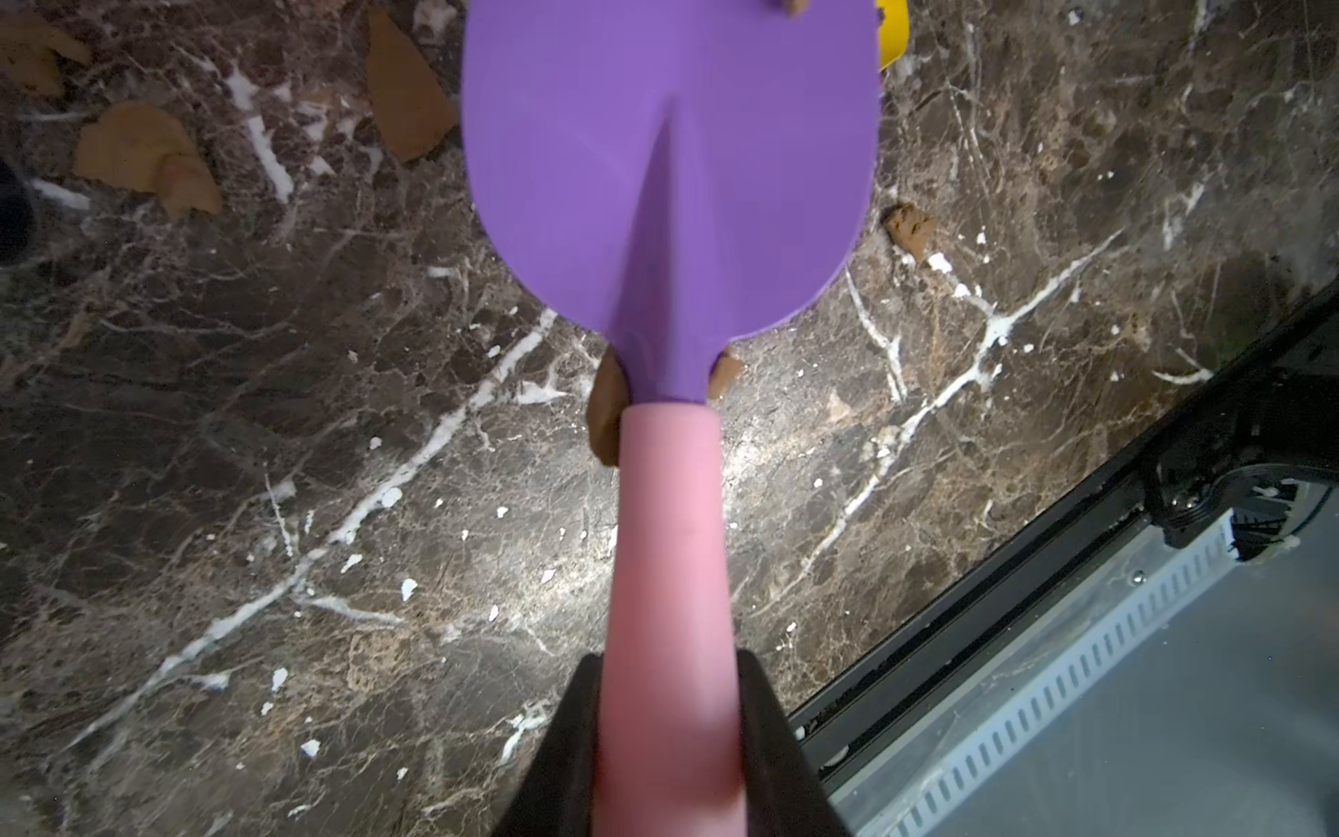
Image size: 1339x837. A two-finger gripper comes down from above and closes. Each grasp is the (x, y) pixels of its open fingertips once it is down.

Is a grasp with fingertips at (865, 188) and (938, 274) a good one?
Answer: Yes

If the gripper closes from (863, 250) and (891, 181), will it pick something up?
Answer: No

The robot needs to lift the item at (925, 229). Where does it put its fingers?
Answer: [[896, 180], [911, 287]]

